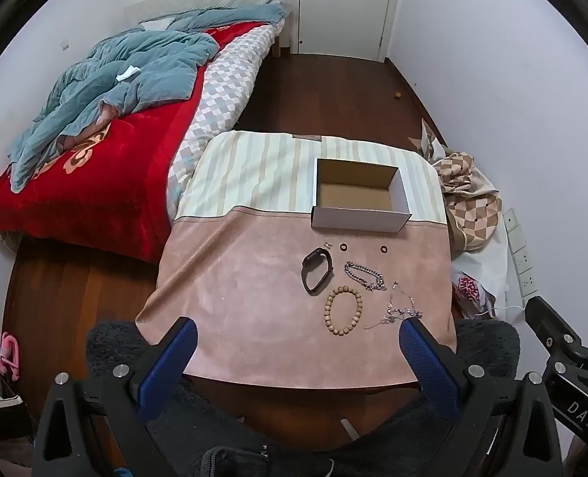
Q1. Let me know the depth of the spot at pixel 502,318. Give it in cm. Roughly is fine. Spell it out.
A1. Sixty-one centimetres.

Q2. Depth to the spot at pixel 190,200, please. Give it in cm. Roughly is fine. Spell it out.
A2. Forty-nine centimetres.

Q3. Quick one: depth of the spot at pixel 230,64? Give it in cm. Roughly is fine. Spell it out.
A3. Seventy-nine centimetres.

Q4. Tell me how far it is between the spot at pixel 255,300 and the spot at pixel 502,318. Give it in cm. Roughly is fine. Spell it out.
A4. Eighty-seven centimetres.

Q5. Let me know whether the spot at pixel 374,332 is farther from the camera than 73 centimetres. True or false?
A5. False.

